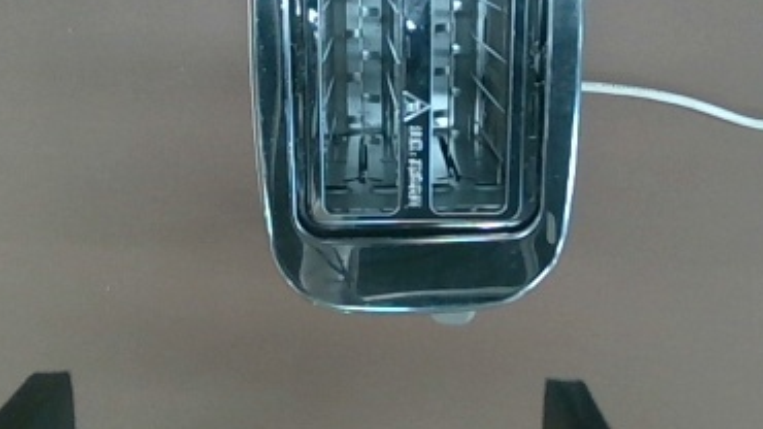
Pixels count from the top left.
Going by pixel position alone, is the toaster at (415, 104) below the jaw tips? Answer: No.
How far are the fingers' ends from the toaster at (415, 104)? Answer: Around 22.5 cm, I'd say.
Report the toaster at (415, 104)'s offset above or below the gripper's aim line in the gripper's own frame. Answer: Shift 3.6 cm up.
